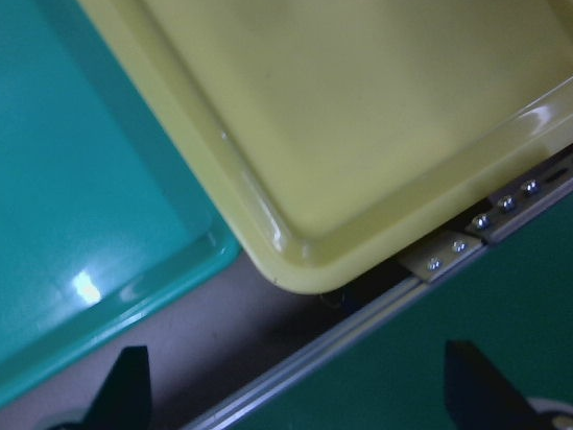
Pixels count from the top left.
Query: Lateral shift needed to align the end effector with the yellow tray near (x=347, y=95)? (in cm)
Result: right: 4.1cm
Query: Check the distance from my fingertips to the green tray near (x=69, y=223). (in cm)
Result: 18.9cm
Query: Say whether I should move up or down, in my camera's view, to point at the yellow tray near (x=347, y=95).
Result: up
